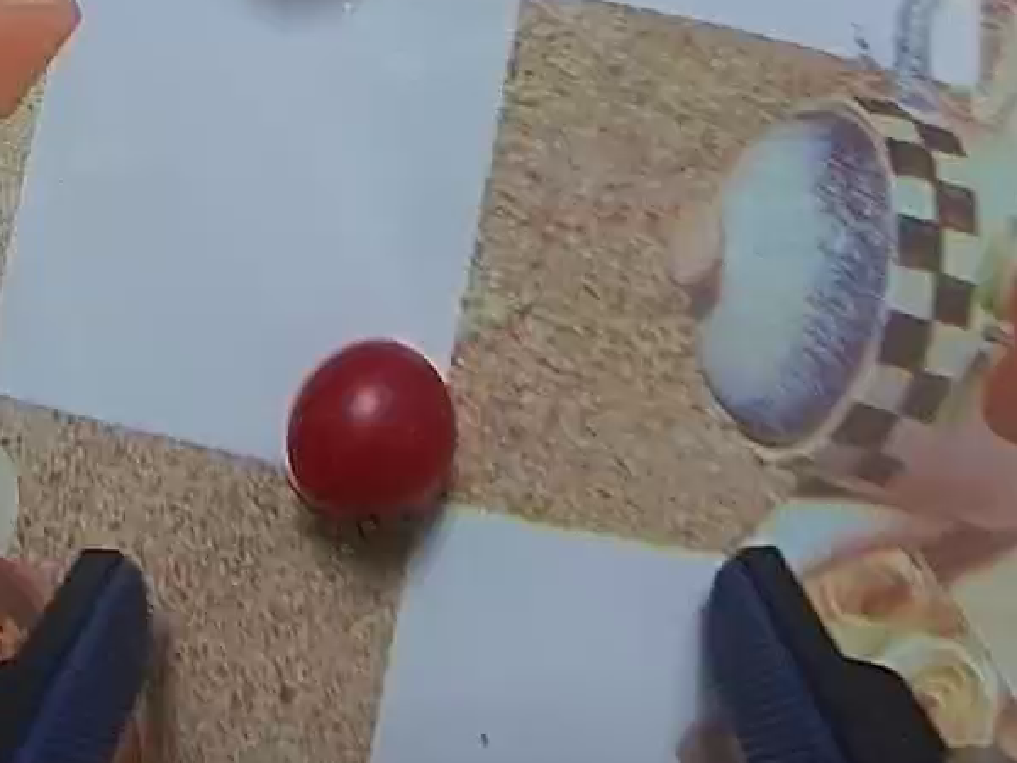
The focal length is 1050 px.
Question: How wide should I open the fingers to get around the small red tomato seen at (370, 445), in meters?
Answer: 0.019 m

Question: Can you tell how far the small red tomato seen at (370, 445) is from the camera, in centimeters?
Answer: 11.5 cm

